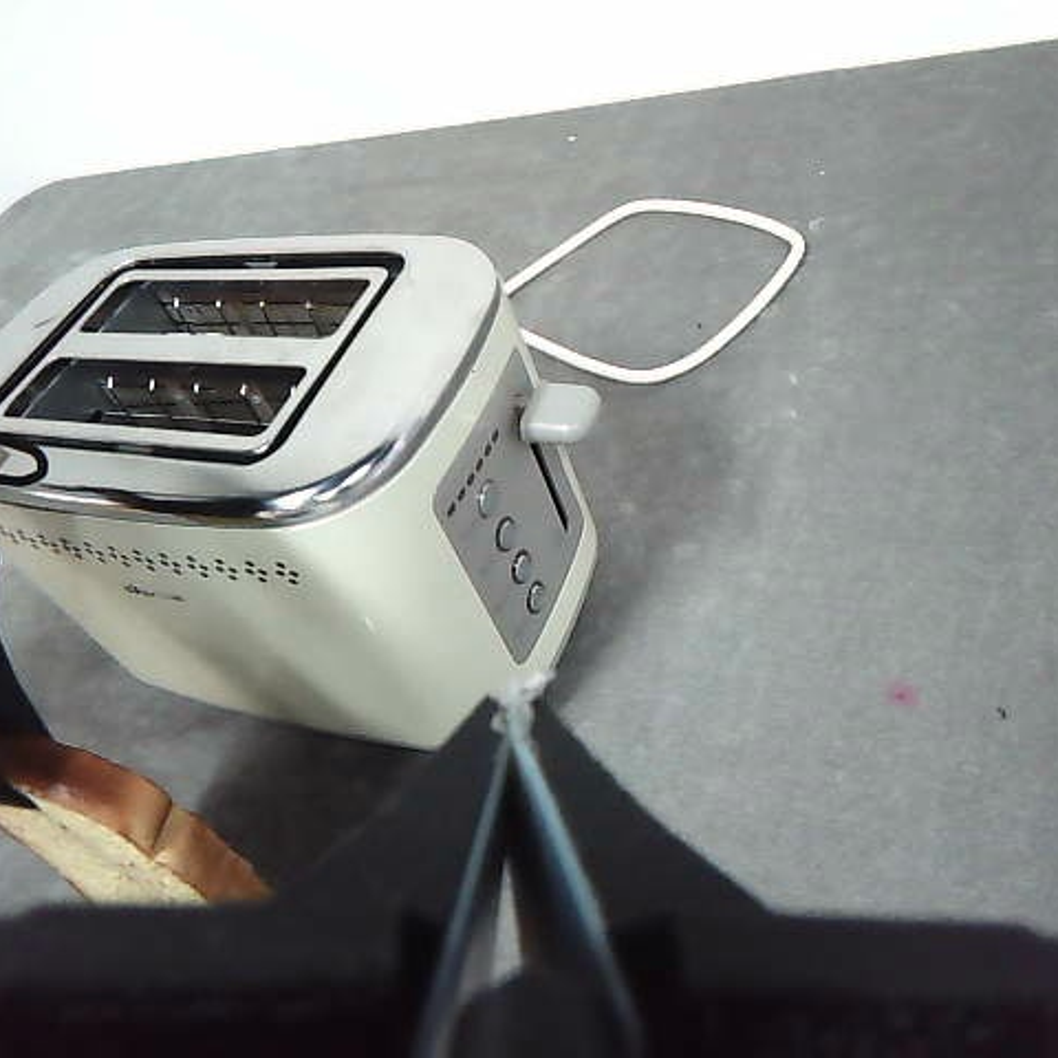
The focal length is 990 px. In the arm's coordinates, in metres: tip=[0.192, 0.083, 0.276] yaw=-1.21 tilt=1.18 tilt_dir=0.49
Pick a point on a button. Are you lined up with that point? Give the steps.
Button: pixel (505, 534)
Going straight down, the gripper lands: below the picture
Gap right in the picture ≈ -0.052 m
Gap up in the picture ≈ 0.195 m
Picture right, in the arm's axes = (cos(yaw), sin(yaw)) = (cos(-1.21), sin(-1.21)) = (0.353, -0.936)
Picture up, in the arm's axes = (-sin(yaw), cos(yaw)) = (0.936, 0.353)
Move = gap right × picture right + gap up × picture up = -0.052 × (0.353, -0.936) + 0.195 × (0.936, 0.353) = (0.164, 0.118) m
Target = tip + move = (0.192, 0.083) + (0.164, 0.118) = (0.356, 0.201) m
Length of the move = √(0.164² + 0.118²) = 0.202 m
Lined up (within 0.02 m)? 0.202 ≥ 0.02, so no
